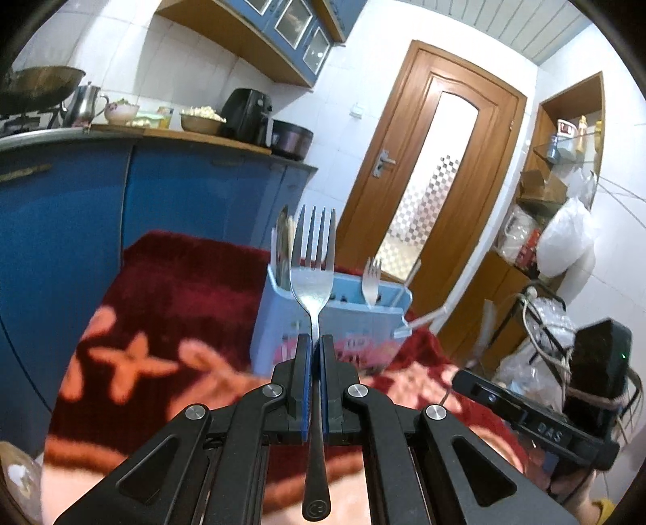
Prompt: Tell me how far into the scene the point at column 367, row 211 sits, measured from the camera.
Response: 59.1 inches.

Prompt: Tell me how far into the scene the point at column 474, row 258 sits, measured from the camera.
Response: 54.2 inches.

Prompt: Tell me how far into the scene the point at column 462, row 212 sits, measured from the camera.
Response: 51.9 inches.

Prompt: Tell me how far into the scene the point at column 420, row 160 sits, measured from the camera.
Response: 51.5 inches.

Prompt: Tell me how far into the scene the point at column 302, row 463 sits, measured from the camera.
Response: 6.9 inches.

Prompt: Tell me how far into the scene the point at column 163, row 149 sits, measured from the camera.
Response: 18.3 inches.

